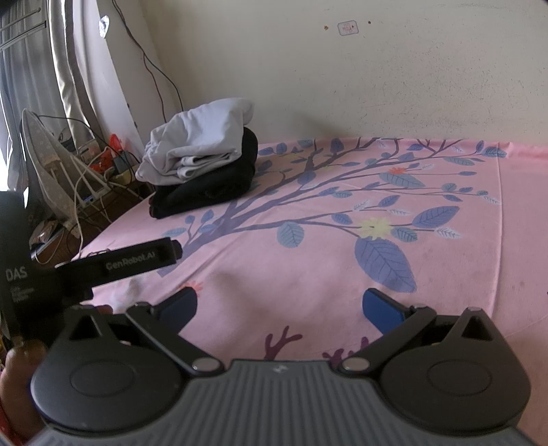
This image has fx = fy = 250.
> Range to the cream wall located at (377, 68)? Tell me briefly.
Looks like 34.2 cm.
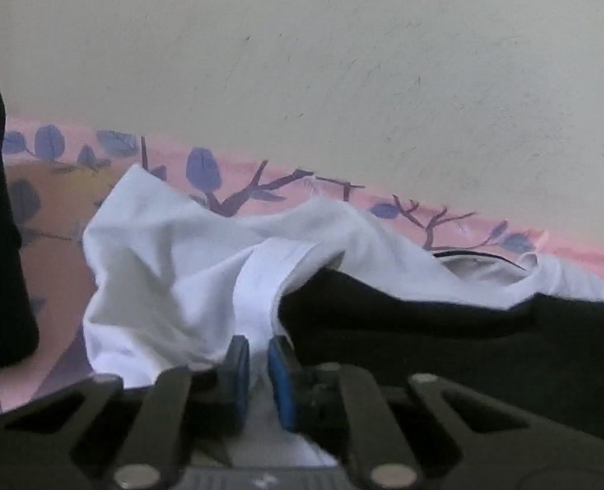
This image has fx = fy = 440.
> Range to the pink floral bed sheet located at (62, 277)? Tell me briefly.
Looks like 20.6 cm.
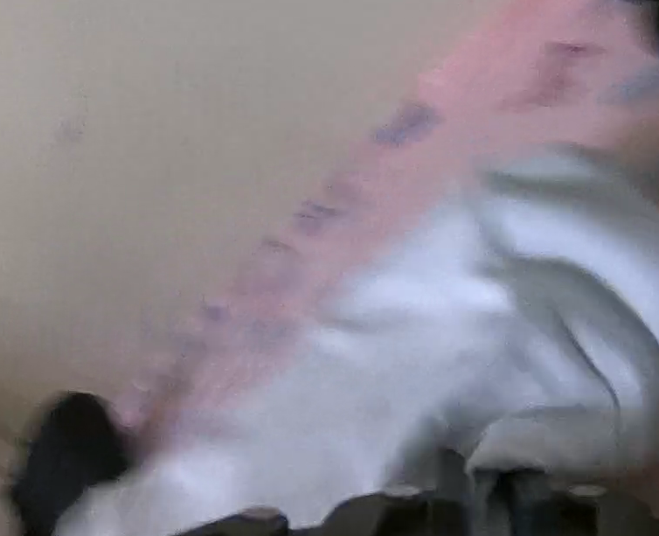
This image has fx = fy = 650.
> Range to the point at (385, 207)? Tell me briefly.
Looks like 44.3 cm.
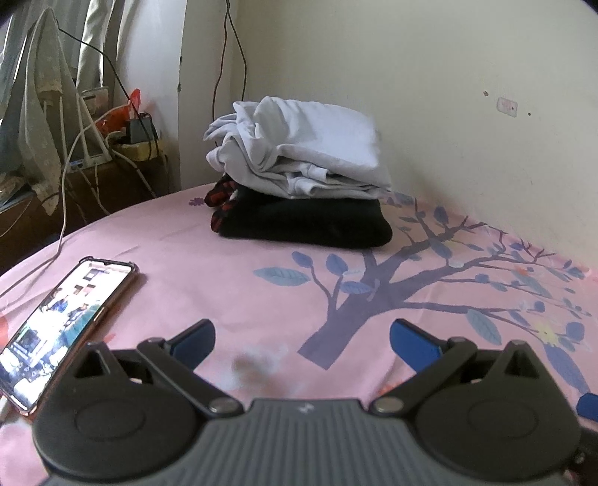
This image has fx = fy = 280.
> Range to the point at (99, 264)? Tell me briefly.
Looks like 22.1 cm.
